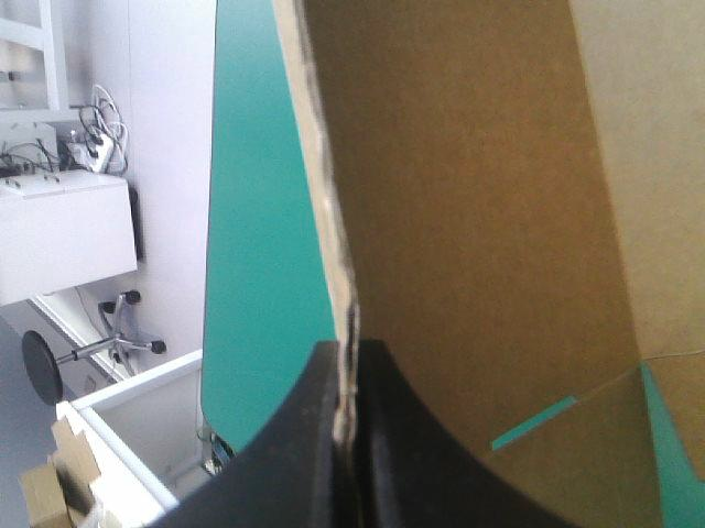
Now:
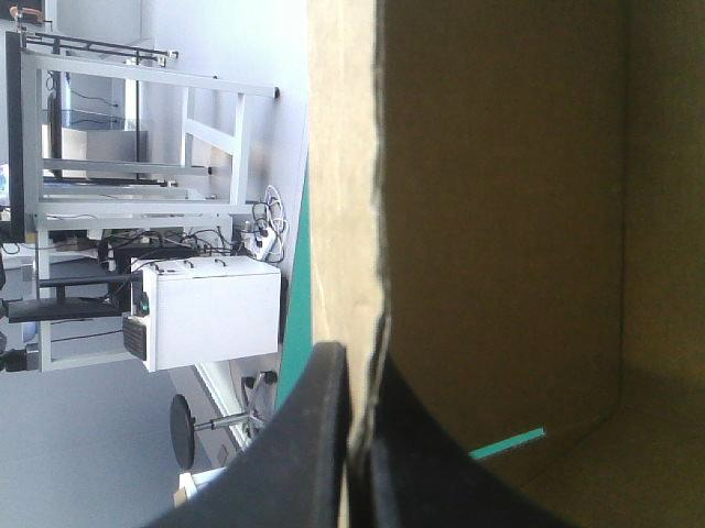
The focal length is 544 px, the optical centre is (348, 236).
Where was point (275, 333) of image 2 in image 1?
[132, 249]
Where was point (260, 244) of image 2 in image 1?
[95, 155]
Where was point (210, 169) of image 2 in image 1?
[12, 75]
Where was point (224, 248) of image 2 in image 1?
[50, 163]
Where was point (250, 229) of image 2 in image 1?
[79, 139]
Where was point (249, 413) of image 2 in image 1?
[114, 337]
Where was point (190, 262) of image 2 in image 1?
[14, 181]
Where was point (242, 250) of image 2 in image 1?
[73, 164]
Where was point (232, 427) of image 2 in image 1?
[94, 356]
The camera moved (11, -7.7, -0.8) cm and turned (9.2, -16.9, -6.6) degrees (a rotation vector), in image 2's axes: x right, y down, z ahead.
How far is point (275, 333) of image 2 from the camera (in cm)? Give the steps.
Match in image 1: (132, 249)
Lens distortion: small
With the camera's turn undone = (132, 249) rotated by (-9.2, 16.9, 6.6) degrees = (296, 319)
Shift in x = 296 - 275 = 21 px
Pixels from centre = 296 - 348 = -52 px
Depth = (focal length × move right - pixels from centre × move ahead) / shift = (544 × 11 - (-52) × (-0.8)) / 21 = (5984 - 41.6) / 21 = 5942.4 / 21 = 283.0 cm
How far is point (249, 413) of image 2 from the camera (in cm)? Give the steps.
Match in image 1: (114, 337)
Lens distortion: small
With the camera's turn undone = (114, 337) rotated by (-9.2, 16.9, 6.6) degrees = (268, 401)
Shift in x = 268 - 249 = 19 px
Pixels from centre = 268 - 348 = -80 px
Depth = (focal length × move right - pixels from centre × move ahead) / shift = (544 × 11 - (-80) × (-0.8)) / 19 = (5984 - 64) / 19 = 5920 / 19 = 311.6 cm
